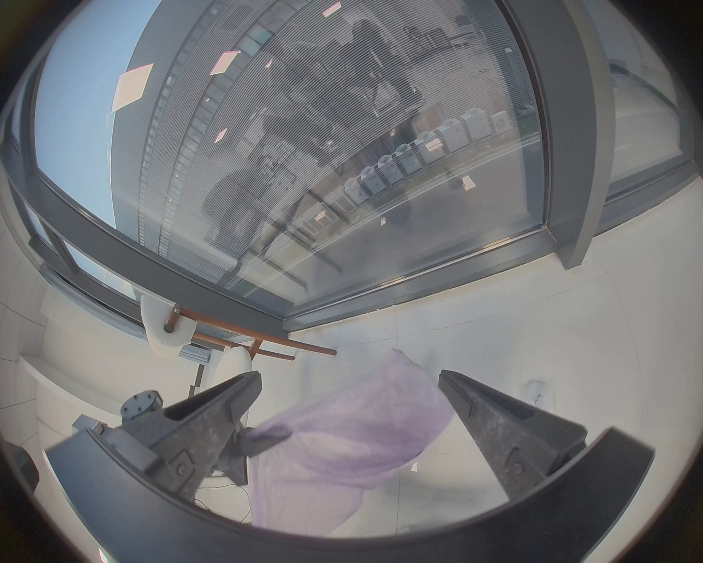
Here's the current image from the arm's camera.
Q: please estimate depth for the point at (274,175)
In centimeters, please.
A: 42.1 cm.
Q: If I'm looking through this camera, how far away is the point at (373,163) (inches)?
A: 15.4 in.
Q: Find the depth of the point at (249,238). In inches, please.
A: 24.2 in.
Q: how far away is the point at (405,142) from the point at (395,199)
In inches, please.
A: 5.8 in.
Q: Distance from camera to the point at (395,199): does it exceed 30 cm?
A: Yes.
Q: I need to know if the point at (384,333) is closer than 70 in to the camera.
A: Yes.
